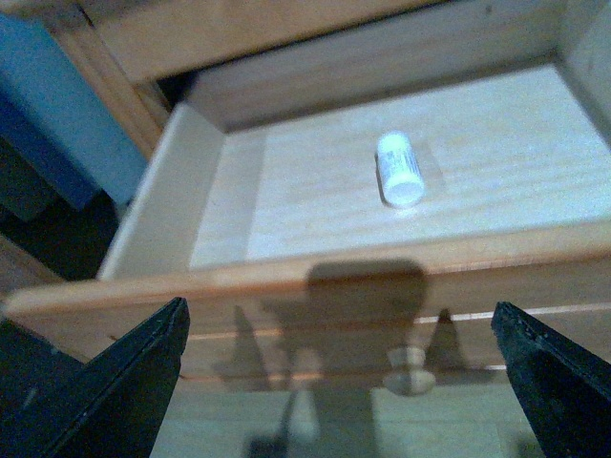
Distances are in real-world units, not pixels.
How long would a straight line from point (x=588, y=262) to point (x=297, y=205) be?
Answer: Around 9.0 inches.
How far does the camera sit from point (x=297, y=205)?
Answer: Around 13.0 inches.
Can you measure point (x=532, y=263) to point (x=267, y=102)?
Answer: Around 12.5 inches.
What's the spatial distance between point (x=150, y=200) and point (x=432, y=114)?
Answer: Around 10.1 inches.
